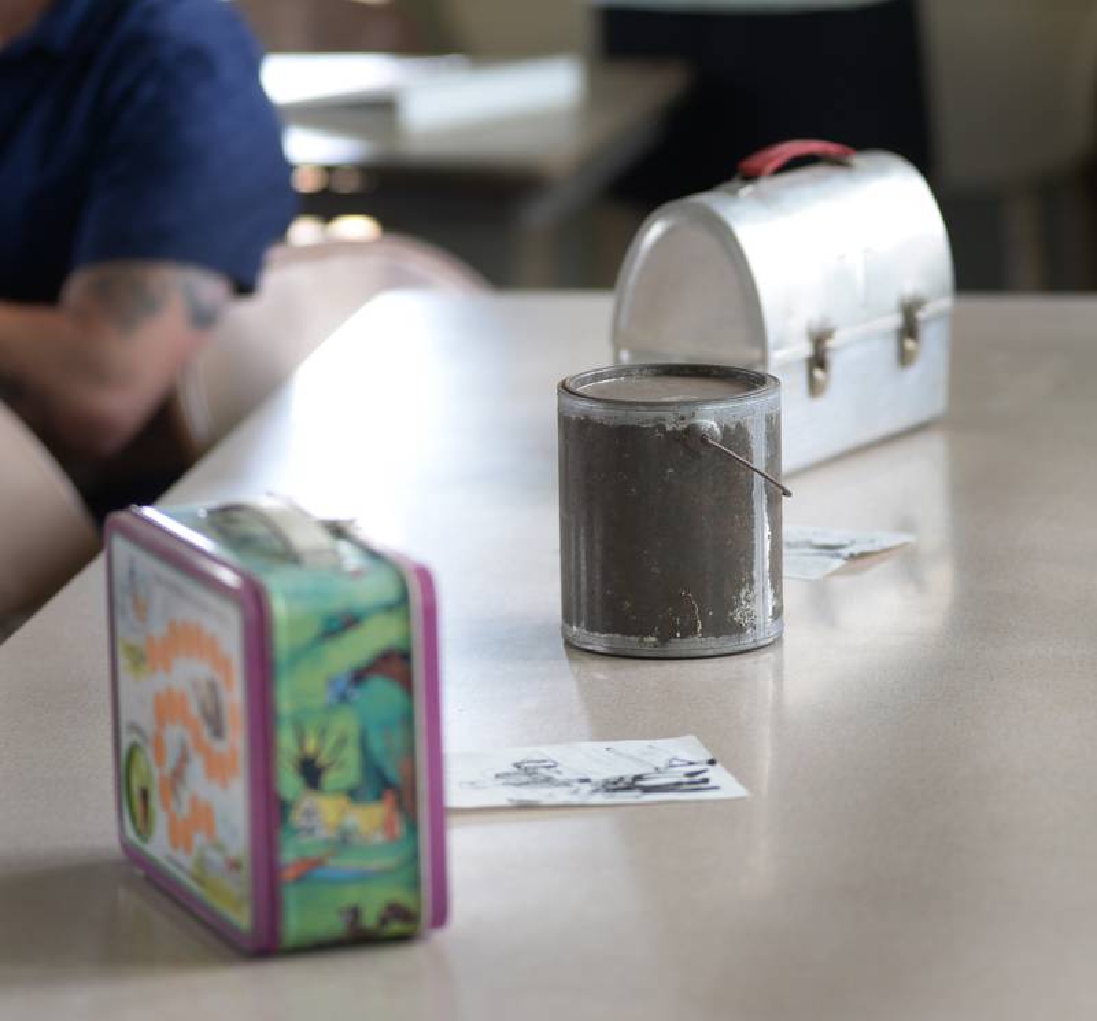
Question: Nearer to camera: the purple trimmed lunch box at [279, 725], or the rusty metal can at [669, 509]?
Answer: the purple trimmed lunch box

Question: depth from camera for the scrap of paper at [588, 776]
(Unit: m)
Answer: around 1.53m

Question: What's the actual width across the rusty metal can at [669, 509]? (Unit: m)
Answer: around 0.12m

